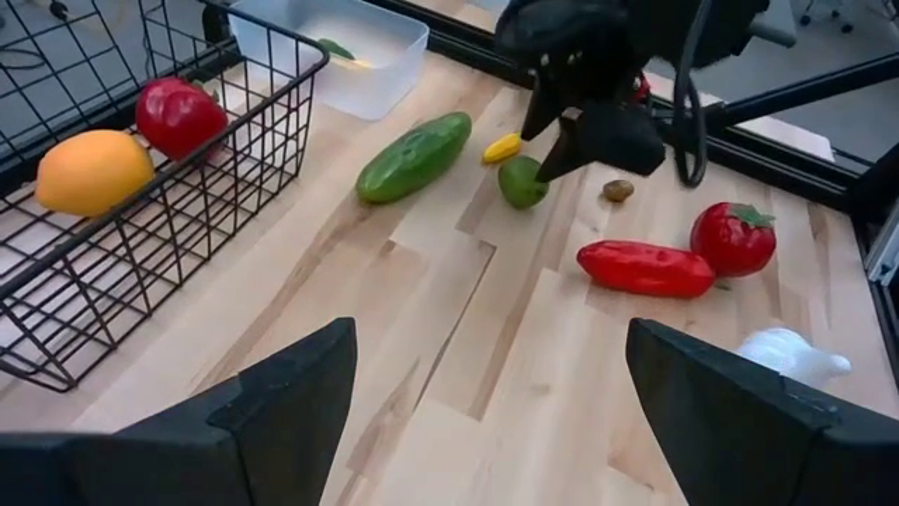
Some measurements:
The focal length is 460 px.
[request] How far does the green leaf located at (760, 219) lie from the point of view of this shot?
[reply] The depth is 403 mm.
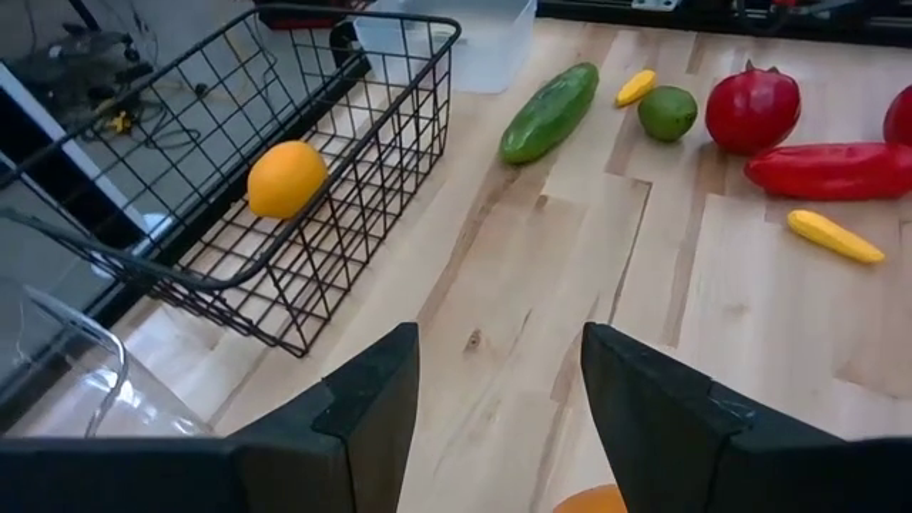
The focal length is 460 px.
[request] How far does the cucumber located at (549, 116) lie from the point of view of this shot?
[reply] The depth is 424 mm.
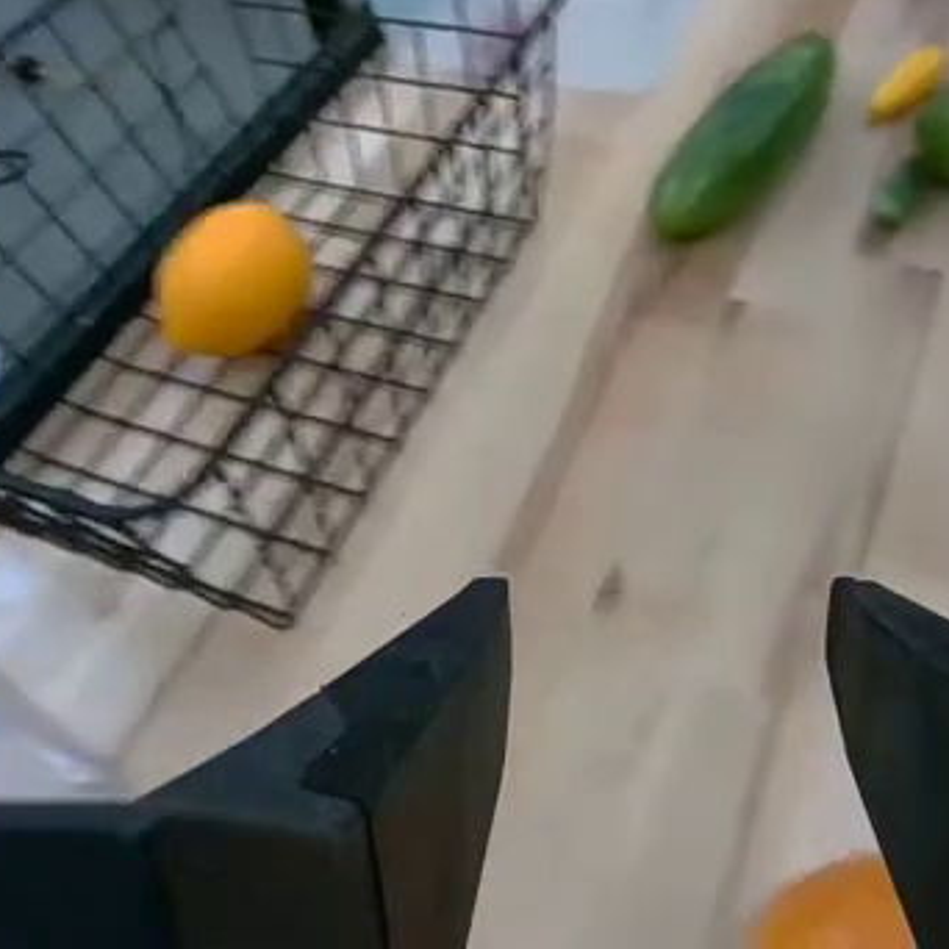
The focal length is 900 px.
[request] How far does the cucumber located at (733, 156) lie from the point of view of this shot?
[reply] The depth is 422 mm.
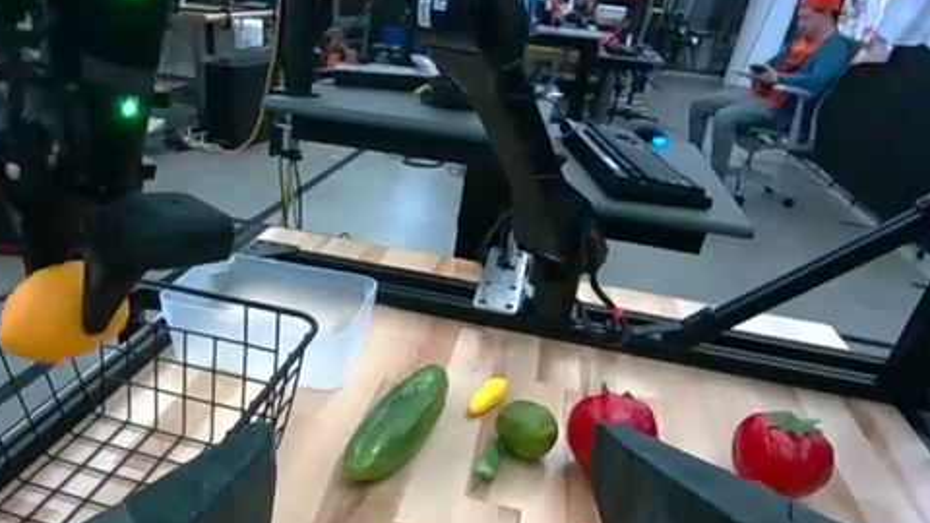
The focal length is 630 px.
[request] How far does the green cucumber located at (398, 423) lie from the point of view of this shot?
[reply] The depth is 497 mm.
